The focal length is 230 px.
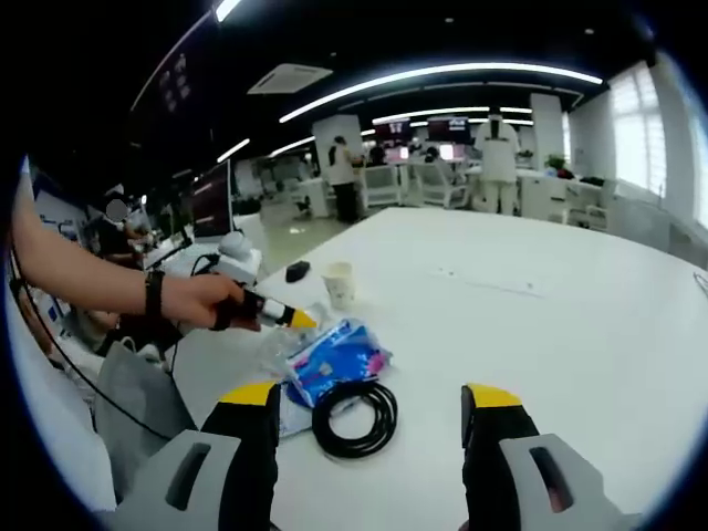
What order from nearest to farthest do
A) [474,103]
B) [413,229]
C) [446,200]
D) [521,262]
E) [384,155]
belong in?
[521,262]
[413,229]
[446,200]
[384,155]
[474,103]

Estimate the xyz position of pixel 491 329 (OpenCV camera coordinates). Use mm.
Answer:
(226, 95, 368)

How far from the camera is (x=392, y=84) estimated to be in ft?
12.347

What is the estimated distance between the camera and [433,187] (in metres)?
2.682

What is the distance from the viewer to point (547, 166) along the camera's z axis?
2.453 metres

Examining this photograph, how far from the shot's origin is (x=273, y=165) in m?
4.794

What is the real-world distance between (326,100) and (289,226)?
2739 mm

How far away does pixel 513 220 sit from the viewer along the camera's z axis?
0.831 meters

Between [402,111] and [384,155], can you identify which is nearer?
[384,155]

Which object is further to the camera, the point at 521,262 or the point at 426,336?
the point at 521,262

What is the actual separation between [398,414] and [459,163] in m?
3.593

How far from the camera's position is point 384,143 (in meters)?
3.309

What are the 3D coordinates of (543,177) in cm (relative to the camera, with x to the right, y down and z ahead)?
(229.0, -127.1, 215.6)

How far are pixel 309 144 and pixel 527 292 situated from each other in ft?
18.427

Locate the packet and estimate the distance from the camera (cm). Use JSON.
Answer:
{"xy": [331, 355], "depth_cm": 33.4}

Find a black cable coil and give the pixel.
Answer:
(354, 417)

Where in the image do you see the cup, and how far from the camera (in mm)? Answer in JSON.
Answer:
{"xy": [340, 282], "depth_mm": 462}

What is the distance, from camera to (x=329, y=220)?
4.011m

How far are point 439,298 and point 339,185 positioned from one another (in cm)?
321.9

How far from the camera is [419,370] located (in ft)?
1.082
